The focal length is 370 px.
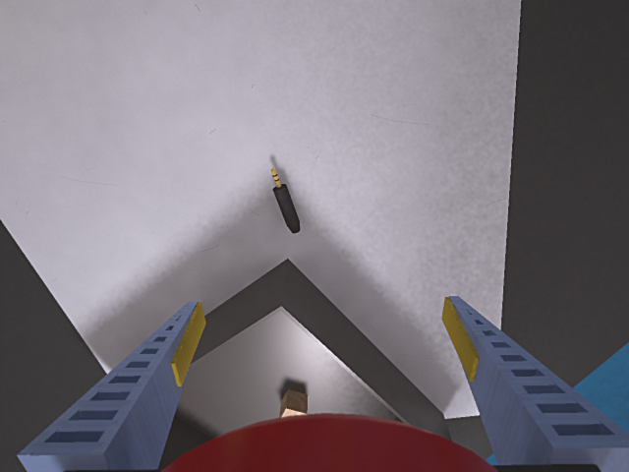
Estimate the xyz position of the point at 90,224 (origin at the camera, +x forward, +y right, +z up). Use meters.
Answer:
(0.282, -0.169, 0.009)

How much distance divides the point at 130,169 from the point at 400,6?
0.661ft

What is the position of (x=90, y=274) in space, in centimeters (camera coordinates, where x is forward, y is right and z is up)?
(30.6, -18.3, -3.2)

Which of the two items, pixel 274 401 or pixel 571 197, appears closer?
pixel 571 197

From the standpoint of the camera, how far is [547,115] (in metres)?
0.239

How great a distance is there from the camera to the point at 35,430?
16.29 inches

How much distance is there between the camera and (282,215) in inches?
10.88

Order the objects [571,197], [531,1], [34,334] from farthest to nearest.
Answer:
[34,334], [571,197], [531,1]

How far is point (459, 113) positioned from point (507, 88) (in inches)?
1.20

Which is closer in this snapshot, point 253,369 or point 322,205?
point 322,205

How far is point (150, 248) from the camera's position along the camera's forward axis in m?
0.292

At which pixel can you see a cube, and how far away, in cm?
(294, 404), 35.6 cm

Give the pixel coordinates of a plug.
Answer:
(285,204)

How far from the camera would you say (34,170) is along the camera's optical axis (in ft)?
0.858

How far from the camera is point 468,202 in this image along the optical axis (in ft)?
0.882

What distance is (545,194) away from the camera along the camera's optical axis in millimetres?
266

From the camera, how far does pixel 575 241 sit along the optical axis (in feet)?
0.935

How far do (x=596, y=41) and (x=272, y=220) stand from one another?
22.9 cm

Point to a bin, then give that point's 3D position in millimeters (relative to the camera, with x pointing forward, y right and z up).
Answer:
(286,365), at (351, -26, -121)
